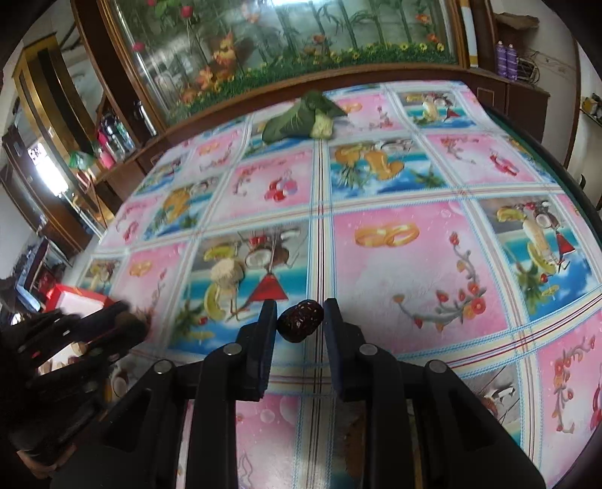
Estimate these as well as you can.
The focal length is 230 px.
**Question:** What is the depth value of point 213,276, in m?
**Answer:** 0.181 m

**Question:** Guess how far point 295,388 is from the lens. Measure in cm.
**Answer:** 12.4 cm

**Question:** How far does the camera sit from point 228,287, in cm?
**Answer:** 18.7 cm

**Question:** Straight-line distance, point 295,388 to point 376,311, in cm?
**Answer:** 7.1 cm

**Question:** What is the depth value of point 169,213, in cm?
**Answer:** 31.3 cm

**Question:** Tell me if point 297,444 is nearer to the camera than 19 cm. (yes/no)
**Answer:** Yes

